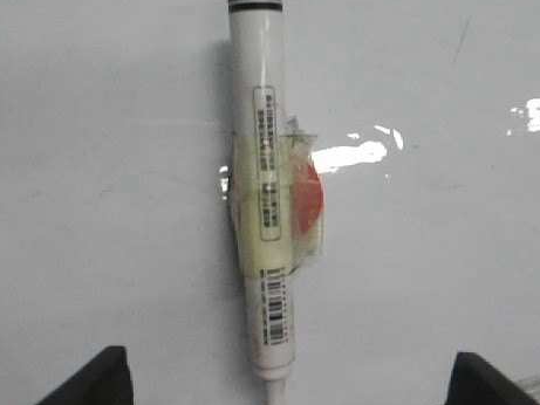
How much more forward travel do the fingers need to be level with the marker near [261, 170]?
2.5 inches along the approach axis.
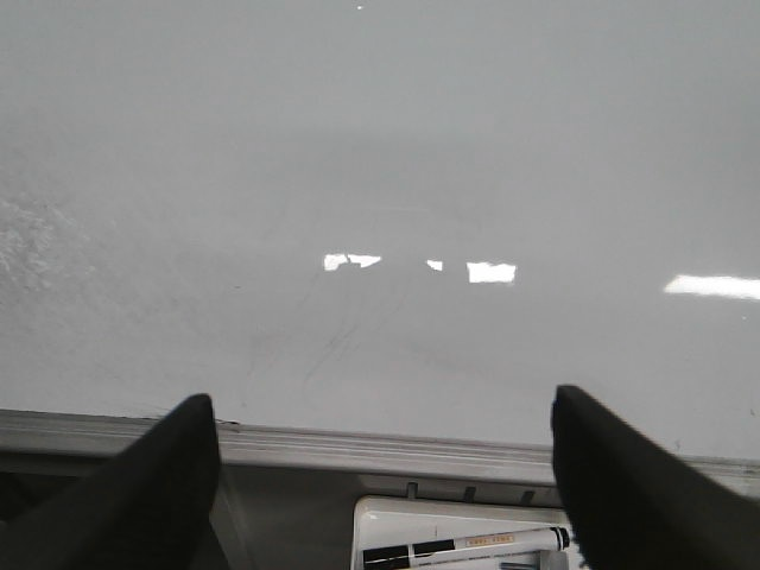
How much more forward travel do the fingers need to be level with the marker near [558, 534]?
8.5 inches along the approach axis.
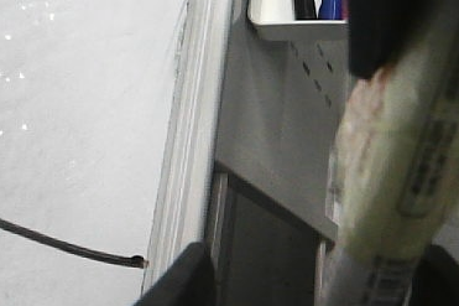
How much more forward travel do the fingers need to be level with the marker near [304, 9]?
13.2 inches along the approach axis.
